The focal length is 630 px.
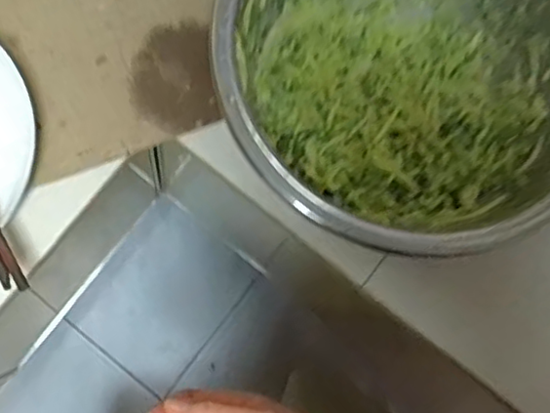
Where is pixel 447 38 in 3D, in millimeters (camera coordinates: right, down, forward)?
(132, -132, 513)

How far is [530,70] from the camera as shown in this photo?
0.477m

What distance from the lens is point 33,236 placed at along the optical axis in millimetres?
445

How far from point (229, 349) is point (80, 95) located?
0.785m

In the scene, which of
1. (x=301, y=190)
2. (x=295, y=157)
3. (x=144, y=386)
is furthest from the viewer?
(x=144, y=386)

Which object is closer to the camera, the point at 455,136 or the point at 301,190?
the point at 301,190

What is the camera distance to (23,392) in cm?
114.8

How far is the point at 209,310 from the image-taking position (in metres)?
1.159

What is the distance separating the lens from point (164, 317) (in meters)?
1.166

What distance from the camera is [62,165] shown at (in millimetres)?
456

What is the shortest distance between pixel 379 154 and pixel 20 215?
10.18 inches

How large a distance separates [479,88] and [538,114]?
5.2 centimetres

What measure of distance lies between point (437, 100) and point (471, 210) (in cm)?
8.4

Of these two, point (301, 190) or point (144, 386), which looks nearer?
point (301, 190)

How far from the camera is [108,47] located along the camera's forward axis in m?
0.470

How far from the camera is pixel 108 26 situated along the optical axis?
0.475 meters

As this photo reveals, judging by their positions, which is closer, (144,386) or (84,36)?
(84,36)

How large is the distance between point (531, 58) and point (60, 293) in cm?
92.7

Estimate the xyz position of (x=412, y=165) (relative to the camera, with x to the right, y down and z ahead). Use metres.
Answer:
(0.092, -0.029, 0.454)

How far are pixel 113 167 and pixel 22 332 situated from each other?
27.24 inches

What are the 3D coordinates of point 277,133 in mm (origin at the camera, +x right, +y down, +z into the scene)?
(1, -53, 457)

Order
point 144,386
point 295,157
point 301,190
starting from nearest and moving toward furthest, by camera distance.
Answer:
point 301,190
point 295,157
point 144,386

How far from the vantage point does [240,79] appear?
1.275 feet
